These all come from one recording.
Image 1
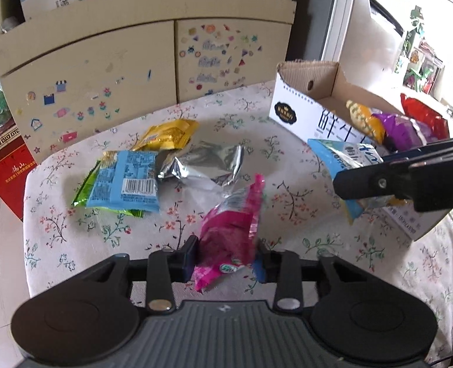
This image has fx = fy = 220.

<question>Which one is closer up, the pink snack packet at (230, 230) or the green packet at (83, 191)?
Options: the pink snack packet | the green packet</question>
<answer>the pink snack packet</answer>
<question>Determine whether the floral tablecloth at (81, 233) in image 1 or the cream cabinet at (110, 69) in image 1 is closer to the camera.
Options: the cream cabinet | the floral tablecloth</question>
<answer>the floral tablecloth</answer>
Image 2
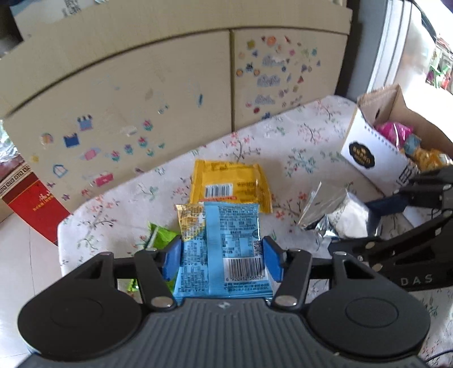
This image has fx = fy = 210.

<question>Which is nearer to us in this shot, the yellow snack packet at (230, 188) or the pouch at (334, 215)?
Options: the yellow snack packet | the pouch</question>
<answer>the pouch</answer>
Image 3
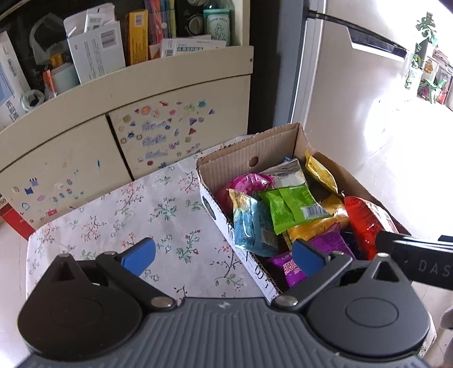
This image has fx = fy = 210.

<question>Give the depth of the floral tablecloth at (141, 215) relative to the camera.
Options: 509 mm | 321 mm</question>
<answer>321 mm</answer>
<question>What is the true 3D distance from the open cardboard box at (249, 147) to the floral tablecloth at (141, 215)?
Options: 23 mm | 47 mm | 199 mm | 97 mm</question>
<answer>199 mm</answer>
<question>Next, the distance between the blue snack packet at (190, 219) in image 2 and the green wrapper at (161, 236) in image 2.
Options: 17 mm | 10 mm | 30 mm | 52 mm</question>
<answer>52 mm</answer>
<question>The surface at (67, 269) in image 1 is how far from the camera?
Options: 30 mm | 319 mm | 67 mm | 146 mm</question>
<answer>146 mm</answer>
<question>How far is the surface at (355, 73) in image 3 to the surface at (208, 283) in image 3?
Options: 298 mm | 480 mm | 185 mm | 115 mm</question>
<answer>480 mm</answer>
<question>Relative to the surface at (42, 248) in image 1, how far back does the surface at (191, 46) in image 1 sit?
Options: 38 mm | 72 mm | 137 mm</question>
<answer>137 mm</answer>
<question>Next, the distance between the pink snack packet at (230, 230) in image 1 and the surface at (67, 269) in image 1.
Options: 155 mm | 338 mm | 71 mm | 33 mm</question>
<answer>155 mm</answer>
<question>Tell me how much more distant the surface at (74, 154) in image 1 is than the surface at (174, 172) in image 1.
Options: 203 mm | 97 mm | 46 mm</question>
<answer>46 mm</answer>
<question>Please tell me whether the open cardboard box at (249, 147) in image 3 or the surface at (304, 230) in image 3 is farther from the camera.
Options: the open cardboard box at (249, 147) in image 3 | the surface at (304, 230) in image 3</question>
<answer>the open cardboard box at (249, 147) in image 3</answer>
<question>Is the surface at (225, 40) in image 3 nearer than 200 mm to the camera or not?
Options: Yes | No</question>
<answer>No</answer>
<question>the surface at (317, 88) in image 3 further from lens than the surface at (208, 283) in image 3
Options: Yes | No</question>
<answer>Yes</answer>
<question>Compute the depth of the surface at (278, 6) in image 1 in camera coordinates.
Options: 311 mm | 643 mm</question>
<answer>311 mm</answer>
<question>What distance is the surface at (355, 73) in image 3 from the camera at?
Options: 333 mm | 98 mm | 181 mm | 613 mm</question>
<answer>333 mm</answer>
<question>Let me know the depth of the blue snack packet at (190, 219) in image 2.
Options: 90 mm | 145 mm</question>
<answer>145 mm</answer>
